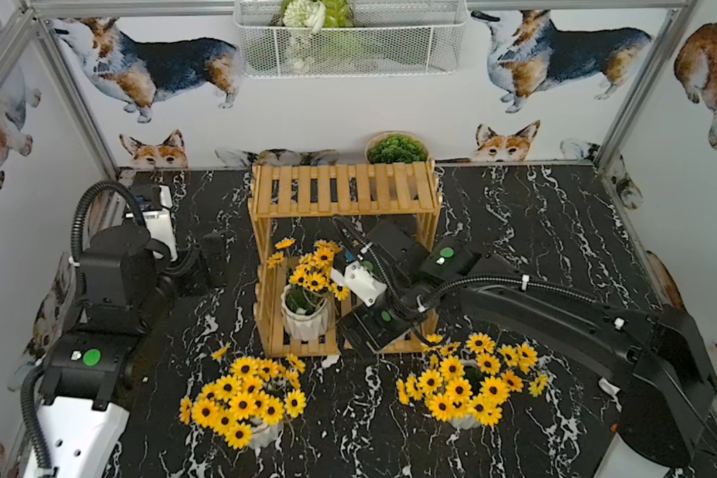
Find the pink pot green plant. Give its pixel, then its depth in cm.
(389, 147), 111.2 cm
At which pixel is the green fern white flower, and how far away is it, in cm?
(317, 5), 83.1 cm
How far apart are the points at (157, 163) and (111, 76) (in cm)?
25.1
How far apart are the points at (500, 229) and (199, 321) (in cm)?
65.7
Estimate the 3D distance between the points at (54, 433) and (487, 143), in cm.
106.4
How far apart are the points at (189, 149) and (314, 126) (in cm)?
30.6
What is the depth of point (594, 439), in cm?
85.0
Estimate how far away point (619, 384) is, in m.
0.484
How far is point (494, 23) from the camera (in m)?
1.013
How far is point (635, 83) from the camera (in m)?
1.104
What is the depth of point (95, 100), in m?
1.107
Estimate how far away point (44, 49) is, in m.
0.981
